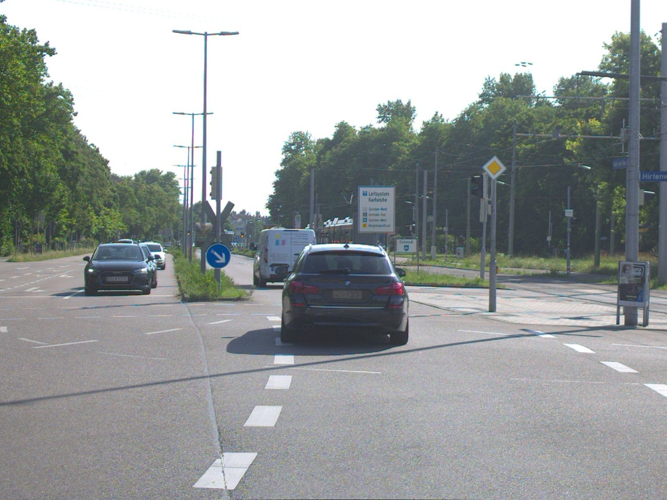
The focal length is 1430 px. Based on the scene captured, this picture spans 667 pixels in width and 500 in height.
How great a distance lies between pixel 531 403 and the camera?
14207mm

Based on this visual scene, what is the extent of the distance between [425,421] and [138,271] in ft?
89.6

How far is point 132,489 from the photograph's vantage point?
8814 millimetres

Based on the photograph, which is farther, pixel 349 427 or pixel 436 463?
pixel 349 427

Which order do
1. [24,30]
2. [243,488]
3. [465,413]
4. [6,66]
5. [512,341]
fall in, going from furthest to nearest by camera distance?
[24,30], [6,66], [512,341], [465,413], [243,488]

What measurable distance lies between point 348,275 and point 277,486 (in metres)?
10.7

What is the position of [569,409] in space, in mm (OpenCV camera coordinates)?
(2254, 1519, 13650)

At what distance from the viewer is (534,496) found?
8.89 meters

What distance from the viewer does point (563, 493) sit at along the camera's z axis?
29.2 feet

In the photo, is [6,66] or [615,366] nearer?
[615,366]

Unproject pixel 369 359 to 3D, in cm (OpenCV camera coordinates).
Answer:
(48, 144, 1878)

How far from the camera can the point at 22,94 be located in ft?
237

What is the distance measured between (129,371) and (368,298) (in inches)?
160

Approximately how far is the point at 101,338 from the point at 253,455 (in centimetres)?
1190

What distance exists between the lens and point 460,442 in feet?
37.0

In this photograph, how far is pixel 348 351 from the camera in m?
20.3

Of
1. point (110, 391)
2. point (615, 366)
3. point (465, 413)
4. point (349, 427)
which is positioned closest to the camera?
point (349, 427)

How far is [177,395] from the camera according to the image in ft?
47.0

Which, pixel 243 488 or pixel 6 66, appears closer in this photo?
pixel 243 488

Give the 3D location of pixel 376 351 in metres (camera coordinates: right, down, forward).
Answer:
(0.62, 1.43, 20.36)

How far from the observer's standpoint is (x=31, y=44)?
6816cm

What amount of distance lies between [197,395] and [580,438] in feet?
14.1

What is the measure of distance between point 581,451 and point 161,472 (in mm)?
3338
